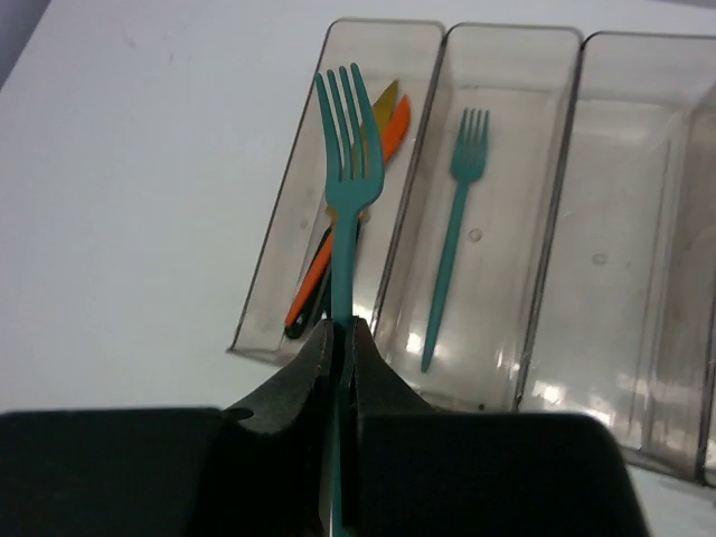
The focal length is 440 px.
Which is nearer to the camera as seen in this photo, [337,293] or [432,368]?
[337,293]

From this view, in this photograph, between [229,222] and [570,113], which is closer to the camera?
[570,113]

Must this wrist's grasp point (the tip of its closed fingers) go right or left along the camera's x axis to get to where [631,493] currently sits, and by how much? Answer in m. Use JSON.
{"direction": "right", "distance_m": 0.024}

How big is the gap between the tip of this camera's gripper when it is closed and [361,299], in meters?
0.15

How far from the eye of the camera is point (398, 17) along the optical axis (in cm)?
35.2

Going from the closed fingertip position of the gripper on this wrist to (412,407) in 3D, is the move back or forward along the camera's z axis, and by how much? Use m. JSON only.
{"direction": "back", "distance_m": 0.071}

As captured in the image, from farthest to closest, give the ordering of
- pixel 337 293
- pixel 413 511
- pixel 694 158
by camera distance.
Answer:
pixel 694 158, pixel 337 293, pixel 413 511

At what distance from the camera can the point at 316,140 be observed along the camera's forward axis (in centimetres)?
34.1

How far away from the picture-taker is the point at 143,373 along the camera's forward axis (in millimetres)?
329

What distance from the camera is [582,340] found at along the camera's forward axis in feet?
0.88

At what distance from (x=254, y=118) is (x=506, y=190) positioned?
0.21 m

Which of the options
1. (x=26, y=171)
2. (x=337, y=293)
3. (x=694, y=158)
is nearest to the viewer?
(x=337, y=293)

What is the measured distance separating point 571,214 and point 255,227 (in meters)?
0.22

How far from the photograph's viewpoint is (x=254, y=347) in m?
0.31

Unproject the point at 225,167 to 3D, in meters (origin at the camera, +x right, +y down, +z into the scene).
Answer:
(-0.108, -0.084, 0.354)

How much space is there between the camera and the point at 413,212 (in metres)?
0.30

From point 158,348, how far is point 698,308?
354 millimetres

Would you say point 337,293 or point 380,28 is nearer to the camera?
point 337,293

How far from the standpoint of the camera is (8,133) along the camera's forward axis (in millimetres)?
419

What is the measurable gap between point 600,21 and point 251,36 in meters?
0.28

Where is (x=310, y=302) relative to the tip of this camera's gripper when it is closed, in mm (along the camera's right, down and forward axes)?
(-28, 2, 148)

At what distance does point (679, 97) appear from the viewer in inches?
11.02

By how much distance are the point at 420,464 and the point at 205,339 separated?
317mm

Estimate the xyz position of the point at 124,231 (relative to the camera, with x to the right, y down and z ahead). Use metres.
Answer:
(-0.194, -0.034, 0.362)

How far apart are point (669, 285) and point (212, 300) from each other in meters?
0.30

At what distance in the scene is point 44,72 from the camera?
42.9 cm

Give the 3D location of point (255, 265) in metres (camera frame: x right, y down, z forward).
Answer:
(-0.078, -0.004, 0.328)
